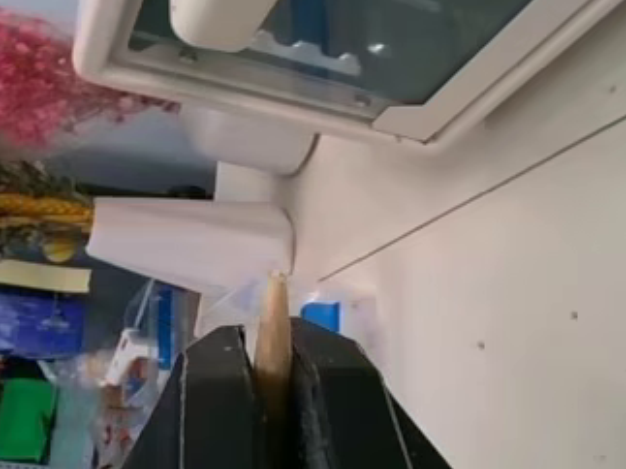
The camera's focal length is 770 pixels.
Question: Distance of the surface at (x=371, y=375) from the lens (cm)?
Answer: 7.8 cm from the camera.

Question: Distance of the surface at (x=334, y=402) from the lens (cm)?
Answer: 7.3 cm from the camera.

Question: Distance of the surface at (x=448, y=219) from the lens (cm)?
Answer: 39.9 cm from the camera.

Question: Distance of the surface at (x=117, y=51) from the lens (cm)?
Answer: 31.1 cm from the camera.

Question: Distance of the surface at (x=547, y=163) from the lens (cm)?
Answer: 33.5 cm from the camera.

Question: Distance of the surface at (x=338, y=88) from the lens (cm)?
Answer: 32.8 cm from the camera.

